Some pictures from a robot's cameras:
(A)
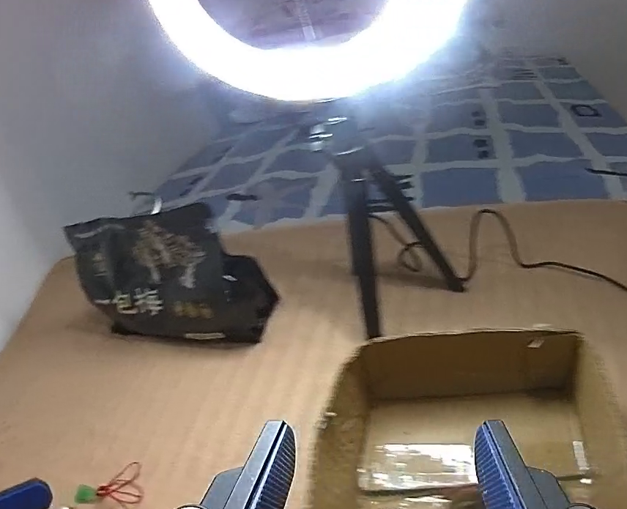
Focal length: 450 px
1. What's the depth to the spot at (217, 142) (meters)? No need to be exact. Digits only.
1.14
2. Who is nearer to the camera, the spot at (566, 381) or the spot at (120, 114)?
spot at (566, 381)
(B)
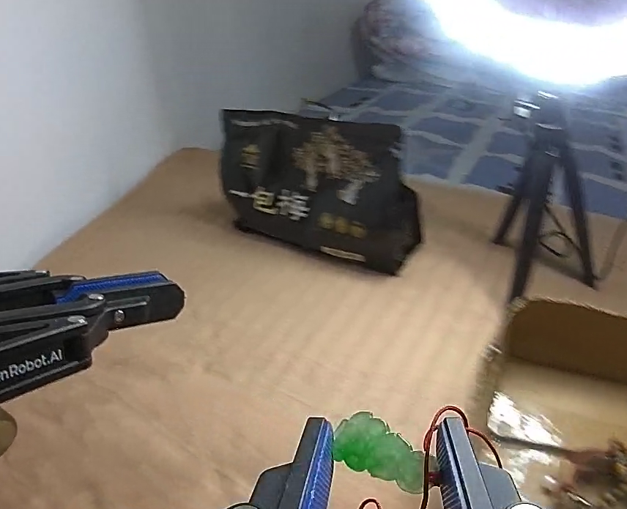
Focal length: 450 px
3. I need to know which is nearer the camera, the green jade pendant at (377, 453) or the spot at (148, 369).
green jade pendant at (377, 453)
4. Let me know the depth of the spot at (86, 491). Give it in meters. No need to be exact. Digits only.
0.28
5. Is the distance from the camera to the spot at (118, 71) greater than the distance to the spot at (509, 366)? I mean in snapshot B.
yes
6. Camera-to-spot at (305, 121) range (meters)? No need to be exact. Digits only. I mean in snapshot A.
1.05
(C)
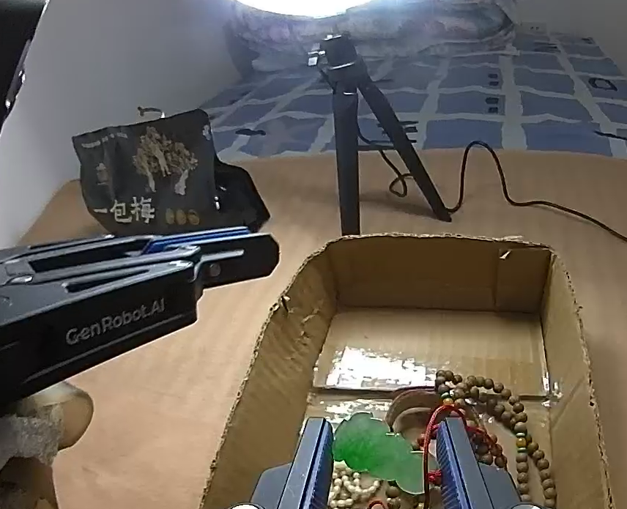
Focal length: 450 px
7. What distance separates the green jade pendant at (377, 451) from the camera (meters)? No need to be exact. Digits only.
0.11
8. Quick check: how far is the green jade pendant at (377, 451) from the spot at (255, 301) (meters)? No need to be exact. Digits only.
0.28
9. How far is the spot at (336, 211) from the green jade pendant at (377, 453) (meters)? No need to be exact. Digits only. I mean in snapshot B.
0.35
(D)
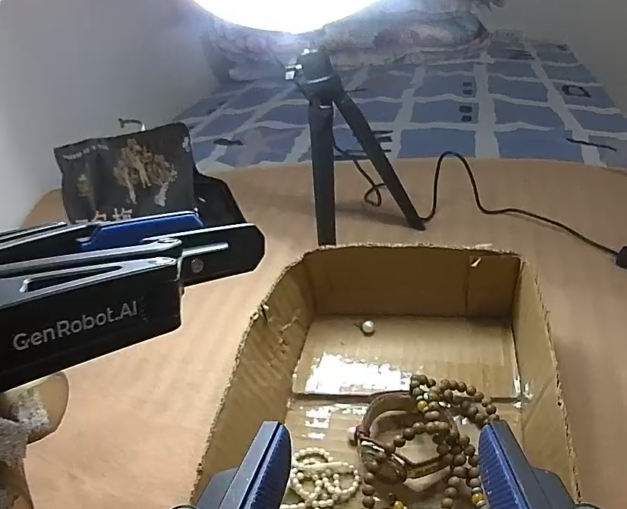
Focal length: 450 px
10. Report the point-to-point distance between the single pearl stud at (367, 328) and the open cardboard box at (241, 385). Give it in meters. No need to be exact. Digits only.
0.11
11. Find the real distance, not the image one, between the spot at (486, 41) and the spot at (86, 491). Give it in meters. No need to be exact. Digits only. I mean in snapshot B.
0.47
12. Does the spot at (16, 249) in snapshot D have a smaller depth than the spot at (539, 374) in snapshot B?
yes
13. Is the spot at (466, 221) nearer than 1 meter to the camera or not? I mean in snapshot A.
yes
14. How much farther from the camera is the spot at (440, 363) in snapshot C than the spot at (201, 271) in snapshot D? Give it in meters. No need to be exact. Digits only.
0.13
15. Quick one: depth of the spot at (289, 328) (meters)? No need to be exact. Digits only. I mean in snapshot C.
0.28
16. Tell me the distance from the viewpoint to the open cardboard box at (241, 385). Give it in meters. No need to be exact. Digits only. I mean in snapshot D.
0.25
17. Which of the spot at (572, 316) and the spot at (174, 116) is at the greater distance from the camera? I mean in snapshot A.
spot at (174, 116)
